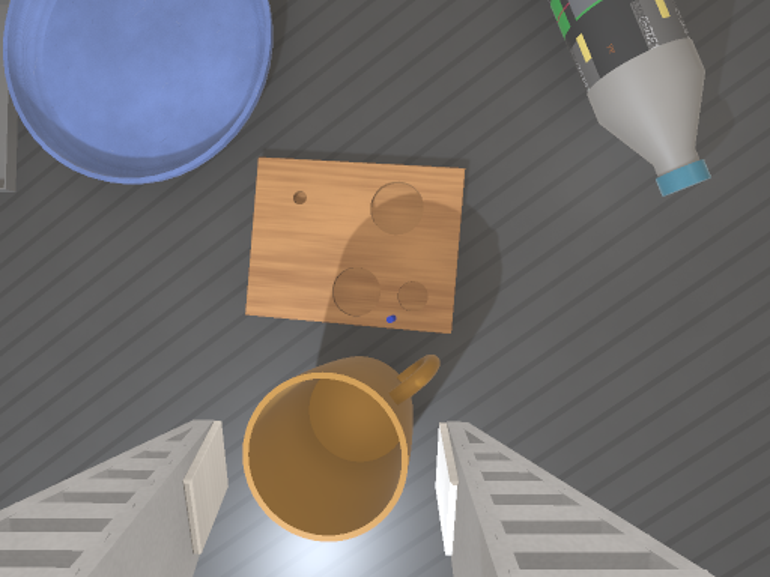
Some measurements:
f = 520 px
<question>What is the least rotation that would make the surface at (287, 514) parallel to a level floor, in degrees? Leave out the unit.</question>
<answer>88</answer>
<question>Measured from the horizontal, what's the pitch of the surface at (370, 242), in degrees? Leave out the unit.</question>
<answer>0</answer>
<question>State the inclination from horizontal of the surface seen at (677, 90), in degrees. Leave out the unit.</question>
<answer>27</answer>
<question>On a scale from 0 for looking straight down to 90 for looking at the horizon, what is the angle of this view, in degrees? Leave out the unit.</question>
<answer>7</answer>
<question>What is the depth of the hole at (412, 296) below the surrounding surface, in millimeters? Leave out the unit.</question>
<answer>5</answer>
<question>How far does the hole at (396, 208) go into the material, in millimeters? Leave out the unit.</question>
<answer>7</answer>
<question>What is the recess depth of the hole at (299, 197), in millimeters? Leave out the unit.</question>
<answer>6</answer>
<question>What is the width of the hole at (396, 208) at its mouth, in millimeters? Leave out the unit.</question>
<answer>41</answer>
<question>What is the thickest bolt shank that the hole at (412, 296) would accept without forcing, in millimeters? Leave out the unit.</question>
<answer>23</answer>
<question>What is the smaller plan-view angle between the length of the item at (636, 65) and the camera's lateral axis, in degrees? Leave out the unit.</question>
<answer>69</answer>
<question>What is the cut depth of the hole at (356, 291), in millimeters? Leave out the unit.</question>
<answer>5</answer>
